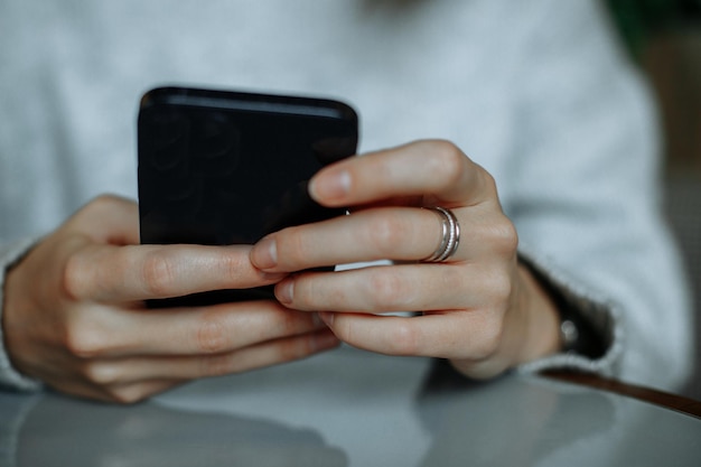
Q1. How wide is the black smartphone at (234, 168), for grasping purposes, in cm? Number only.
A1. 8

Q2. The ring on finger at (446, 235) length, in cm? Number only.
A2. 2

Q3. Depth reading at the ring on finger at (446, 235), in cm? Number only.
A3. 37

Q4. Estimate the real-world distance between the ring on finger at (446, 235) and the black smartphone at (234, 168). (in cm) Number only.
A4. 8

